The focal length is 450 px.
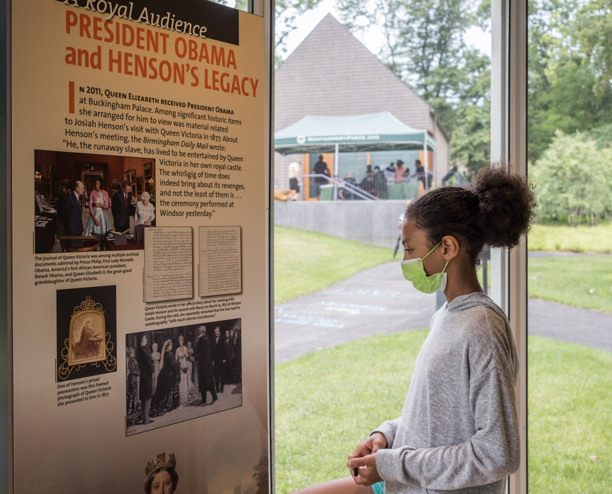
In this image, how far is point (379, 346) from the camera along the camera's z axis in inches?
129

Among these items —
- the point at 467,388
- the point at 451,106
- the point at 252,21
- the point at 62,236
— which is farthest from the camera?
the point at 451,106

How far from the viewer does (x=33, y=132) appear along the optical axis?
1.21 m

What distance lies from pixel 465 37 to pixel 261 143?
5.27 ft

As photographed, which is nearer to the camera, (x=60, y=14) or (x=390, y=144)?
(x=60, y=14)

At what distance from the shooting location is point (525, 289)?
2205 mm

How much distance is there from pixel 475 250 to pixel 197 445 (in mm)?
1090

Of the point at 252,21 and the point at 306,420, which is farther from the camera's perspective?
the point at 306,420

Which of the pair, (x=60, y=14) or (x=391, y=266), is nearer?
(x=60, y=14)

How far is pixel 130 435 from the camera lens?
4.53ft

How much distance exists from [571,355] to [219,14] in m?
2.39

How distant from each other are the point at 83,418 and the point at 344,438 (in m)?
1.84

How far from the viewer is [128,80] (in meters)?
1.37

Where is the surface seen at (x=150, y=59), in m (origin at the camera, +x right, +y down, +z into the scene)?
(-0.49, -0.59, 1.42)

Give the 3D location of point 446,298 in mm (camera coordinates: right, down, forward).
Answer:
(375, 138, 1206)

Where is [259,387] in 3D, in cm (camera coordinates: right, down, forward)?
(-17, 52, 166)

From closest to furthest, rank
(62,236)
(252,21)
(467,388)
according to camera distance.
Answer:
(467,388) → (62,236) → (252,21)

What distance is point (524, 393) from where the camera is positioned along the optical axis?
7.20ft

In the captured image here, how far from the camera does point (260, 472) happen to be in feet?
5.43

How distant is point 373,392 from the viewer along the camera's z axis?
3070mm

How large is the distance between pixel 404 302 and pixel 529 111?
1.57 meters

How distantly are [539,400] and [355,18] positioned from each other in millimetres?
2378

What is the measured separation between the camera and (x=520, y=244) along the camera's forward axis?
2.17 meters
